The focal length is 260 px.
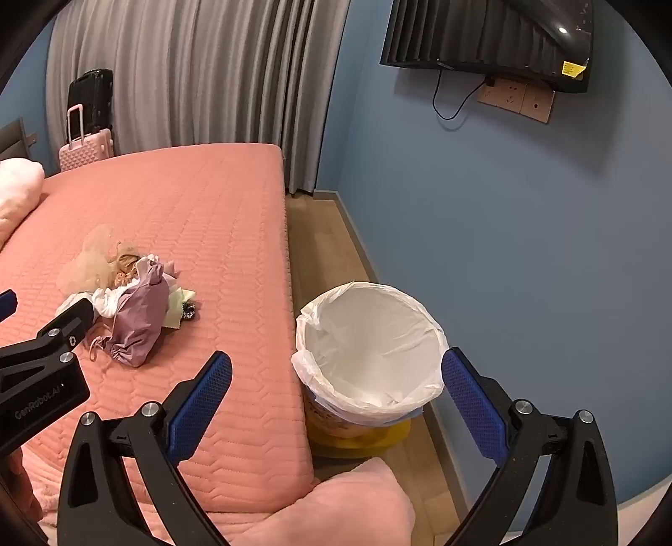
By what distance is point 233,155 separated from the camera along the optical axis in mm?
1005

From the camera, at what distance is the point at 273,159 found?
1.01 m

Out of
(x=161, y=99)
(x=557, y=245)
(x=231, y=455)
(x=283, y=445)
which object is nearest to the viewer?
(x=231, y=455)

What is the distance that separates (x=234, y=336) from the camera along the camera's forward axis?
36.2 centimetres

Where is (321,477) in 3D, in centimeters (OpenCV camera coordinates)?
(-4.3, 58.5, 57.6)

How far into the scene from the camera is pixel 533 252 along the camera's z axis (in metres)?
0.44

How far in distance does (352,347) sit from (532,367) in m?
0.42

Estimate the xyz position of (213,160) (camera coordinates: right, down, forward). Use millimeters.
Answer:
(-509, -474, 930)

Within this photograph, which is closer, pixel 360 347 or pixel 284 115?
pixel 360 347

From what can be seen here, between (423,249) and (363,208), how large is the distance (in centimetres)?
61.1

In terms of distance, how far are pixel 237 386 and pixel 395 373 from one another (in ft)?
1.11

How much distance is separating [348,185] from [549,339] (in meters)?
1.48

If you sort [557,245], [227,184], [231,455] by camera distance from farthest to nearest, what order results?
[227,184], [557,245], [231,455]

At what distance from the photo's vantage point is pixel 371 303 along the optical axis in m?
0.49

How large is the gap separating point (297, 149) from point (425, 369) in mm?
1648

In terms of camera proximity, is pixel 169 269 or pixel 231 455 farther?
pixel 169 269

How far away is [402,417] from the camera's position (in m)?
0.32

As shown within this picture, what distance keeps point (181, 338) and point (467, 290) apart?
0.68 metres

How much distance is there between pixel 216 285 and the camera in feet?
1.40

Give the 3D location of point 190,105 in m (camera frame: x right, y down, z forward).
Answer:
(-0.953, -1.110, 1.245)

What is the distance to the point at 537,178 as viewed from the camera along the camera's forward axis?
1.331ft

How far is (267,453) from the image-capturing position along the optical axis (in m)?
0.25

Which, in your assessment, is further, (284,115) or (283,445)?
(284,115)
